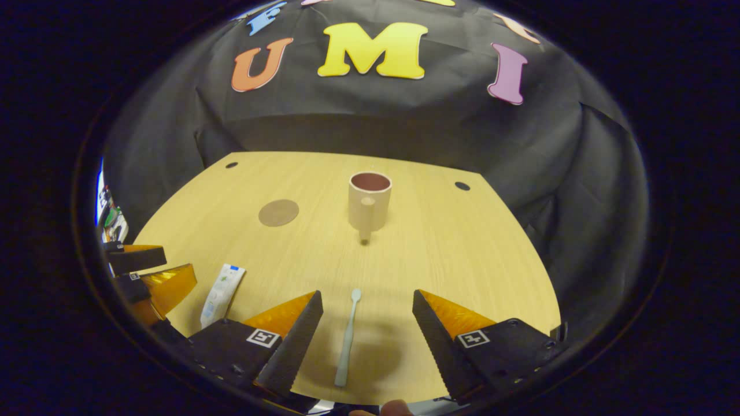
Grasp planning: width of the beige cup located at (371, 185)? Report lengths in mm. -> About 67 mm
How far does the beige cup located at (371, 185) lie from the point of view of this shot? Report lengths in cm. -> About 36.2 cm
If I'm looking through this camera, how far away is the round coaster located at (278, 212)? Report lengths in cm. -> About 39.2 cm
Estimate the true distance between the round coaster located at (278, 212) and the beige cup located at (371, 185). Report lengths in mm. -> About 214 mm
